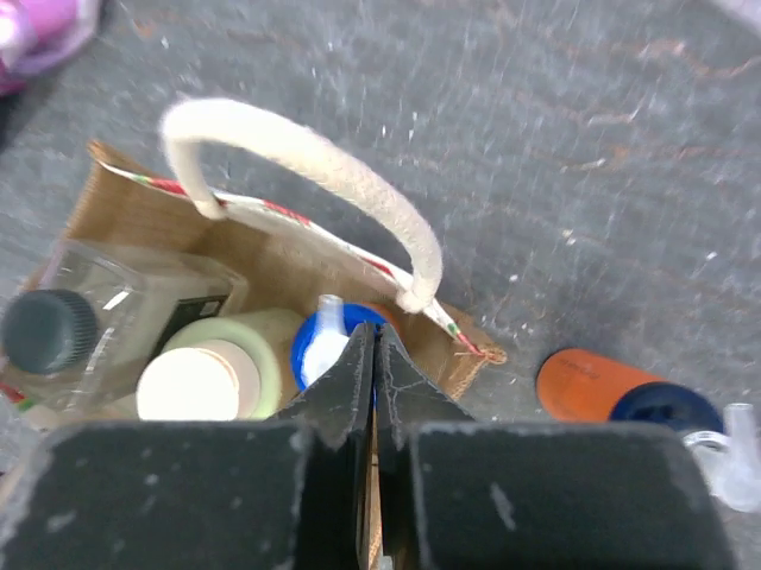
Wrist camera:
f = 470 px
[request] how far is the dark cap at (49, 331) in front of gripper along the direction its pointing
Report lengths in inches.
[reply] 0.9in
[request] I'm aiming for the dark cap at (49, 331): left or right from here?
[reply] left
